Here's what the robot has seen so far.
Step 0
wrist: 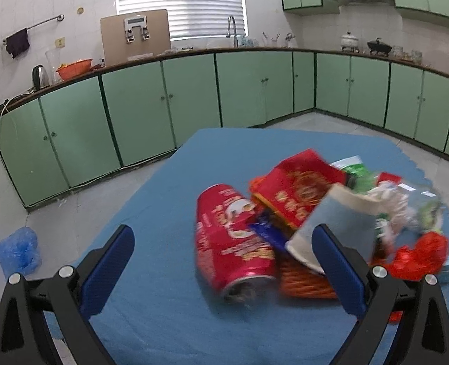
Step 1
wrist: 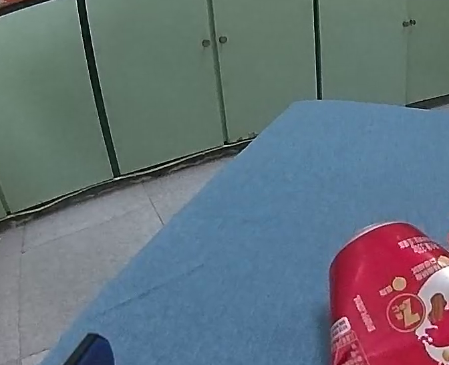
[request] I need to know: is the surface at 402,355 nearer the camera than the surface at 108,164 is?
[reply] yes
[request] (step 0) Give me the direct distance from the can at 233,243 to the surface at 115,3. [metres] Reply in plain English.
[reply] The estimated distance from the surface at 115,3 to the can at 233,243 is 2.1 meters.
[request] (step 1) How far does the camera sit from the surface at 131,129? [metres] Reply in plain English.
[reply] Looking through the camera, the surface at 131,129 is about 1.5 meters away.
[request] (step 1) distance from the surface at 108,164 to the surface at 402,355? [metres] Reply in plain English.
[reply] The vector from the surface at 108,164 to the surface at 402,355 has a length of 1.4 meters.
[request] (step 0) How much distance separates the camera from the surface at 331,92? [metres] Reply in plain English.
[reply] The z-distance from the camera to the surface at 331,92 is 2.1 meters.
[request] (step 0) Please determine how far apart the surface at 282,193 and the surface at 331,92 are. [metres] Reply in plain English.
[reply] The segment joining the surface at 282,193 and the surface at 331,92 has a length of 2.5 meters.
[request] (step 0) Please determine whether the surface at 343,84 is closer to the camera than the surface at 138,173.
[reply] no
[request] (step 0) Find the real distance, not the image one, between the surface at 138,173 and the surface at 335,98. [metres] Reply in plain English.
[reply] The direct distance between the surface at 138,173 and the surface at 335,98 works out to 2.2 meters.
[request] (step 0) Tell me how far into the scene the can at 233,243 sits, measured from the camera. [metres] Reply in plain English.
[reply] As far as I can tell, the can at 233,243 is 0.2 meters from the camera.
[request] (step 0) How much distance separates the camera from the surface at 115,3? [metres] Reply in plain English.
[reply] The camera sees the surface at 115,3 at a depth of 1.2 meters.
